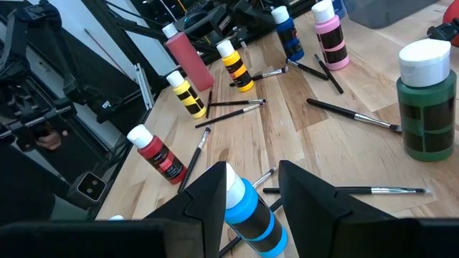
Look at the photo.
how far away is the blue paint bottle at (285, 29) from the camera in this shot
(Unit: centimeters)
41.1 cm
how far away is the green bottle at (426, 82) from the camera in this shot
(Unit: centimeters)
15.7 cm
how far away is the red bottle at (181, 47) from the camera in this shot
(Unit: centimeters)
51.7 cm
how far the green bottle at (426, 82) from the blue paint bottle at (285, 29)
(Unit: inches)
11.7 in
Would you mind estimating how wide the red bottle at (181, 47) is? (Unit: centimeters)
4.8 cm
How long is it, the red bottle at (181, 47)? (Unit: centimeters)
16.5 cm
